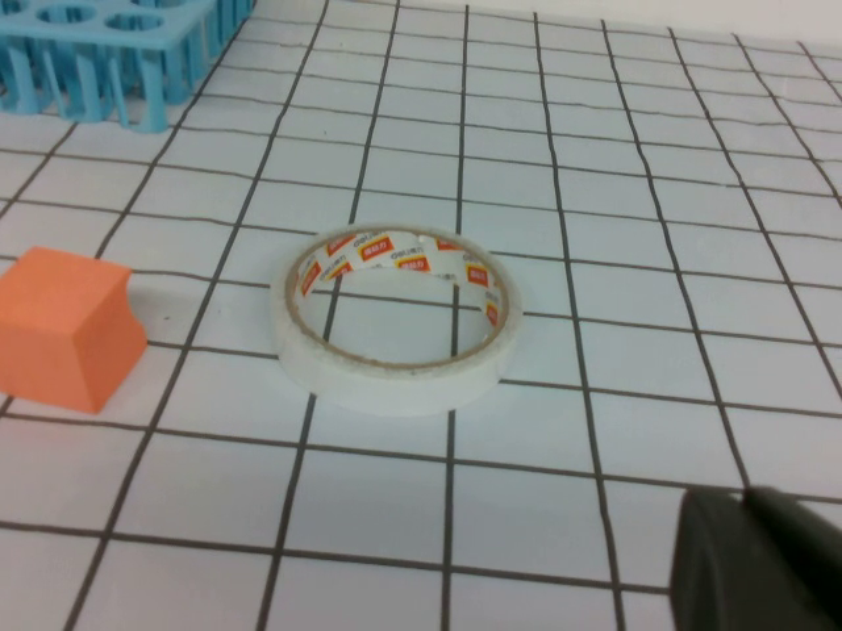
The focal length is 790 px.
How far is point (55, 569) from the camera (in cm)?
21.9
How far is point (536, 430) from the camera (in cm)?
27.1
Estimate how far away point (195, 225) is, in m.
0.343
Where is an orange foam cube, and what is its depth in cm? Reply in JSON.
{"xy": [65, 330], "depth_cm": 23.7}
